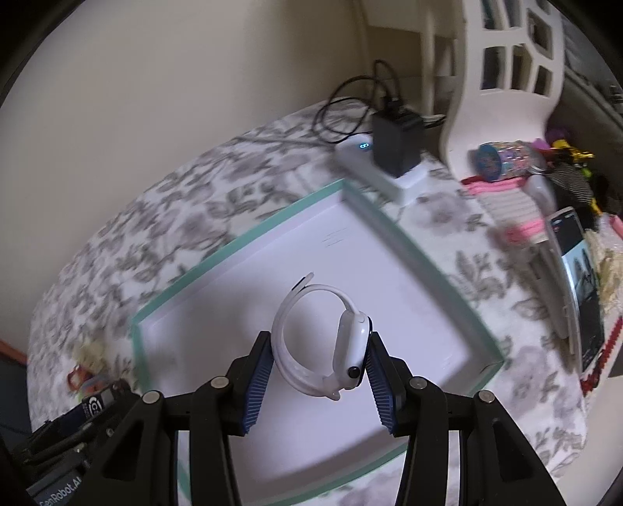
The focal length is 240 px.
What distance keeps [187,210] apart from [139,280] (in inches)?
5.06

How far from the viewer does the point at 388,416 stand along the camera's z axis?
0.231ft

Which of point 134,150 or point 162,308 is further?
point 134,150

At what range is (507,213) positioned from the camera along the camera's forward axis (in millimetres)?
227

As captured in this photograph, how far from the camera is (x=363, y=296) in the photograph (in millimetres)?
207

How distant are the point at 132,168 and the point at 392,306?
54.6 cm

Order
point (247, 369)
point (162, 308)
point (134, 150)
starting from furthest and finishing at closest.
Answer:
point (134, 150)
point (162, 308)
point (247, 369)

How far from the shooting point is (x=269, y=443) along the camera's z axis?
0.164 metres

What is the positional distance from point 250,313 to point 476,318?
0.197 metres

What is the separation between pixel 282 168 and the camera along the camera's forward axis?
0.312 meters

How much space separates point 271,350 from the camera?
11.6 centimetres

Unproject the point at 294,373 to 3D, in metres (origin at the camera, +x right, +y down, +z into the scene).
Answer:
(-0.011, 0.051, 0.115)

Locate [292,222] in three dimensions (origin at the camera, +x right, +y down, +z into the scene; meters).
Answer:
(-0.025, -0.055, 0.248)

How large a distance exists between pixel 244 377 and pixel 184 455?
0.646 feet

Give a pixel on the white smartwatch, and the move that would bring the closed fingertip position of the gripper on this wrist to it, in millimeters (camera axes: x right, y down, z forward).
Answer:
[323,343], offset (5, 21, 66)

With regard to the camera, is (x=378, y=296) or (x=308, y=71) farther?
(x=308, y=71)

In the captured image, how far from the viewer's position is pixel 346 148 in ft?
0.876

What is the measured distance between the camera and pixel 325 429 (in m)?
0.163
